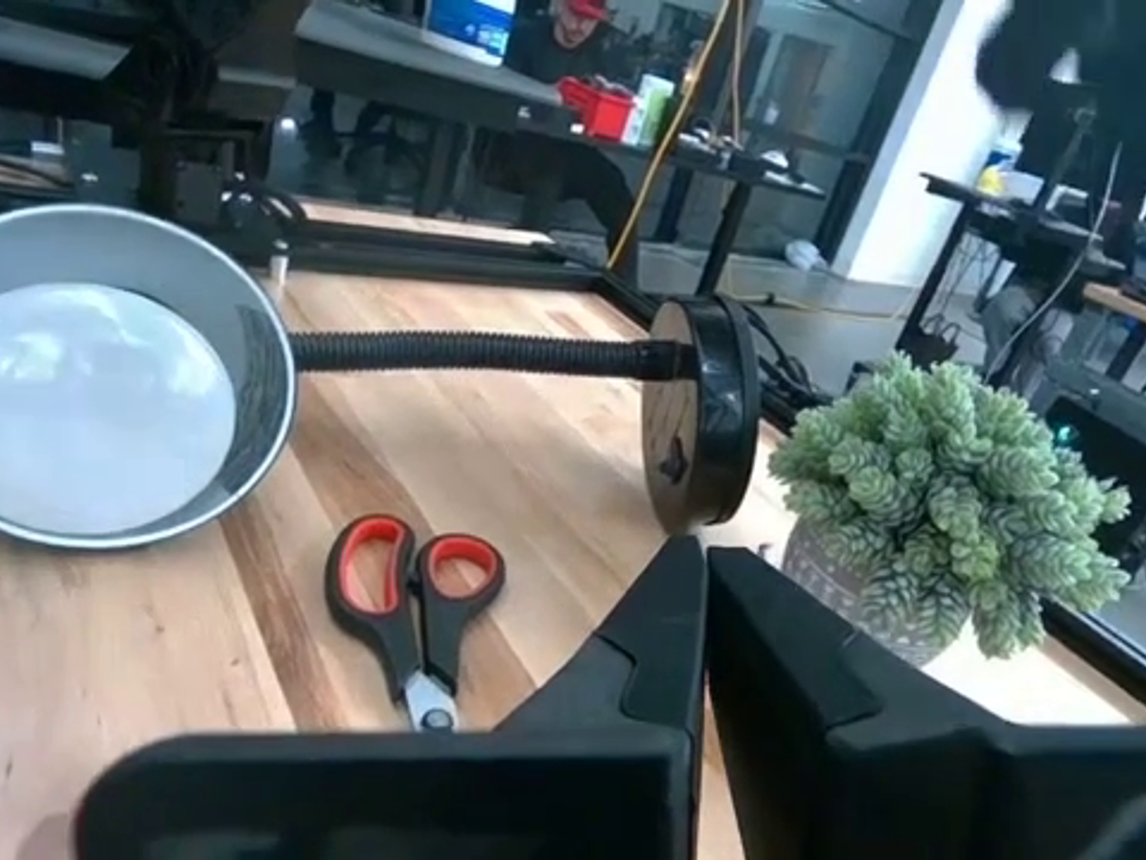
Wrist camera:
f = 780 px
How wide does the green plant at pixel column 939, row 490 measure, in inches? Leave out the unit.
3.8

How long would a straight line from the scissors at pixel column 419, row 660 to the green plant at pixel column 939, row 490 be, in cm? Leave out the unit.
21.7

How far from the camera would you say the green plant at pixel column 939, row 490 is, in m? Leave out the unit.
0.320

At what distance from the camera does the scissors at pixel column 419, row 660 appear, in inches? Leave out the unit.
11.3

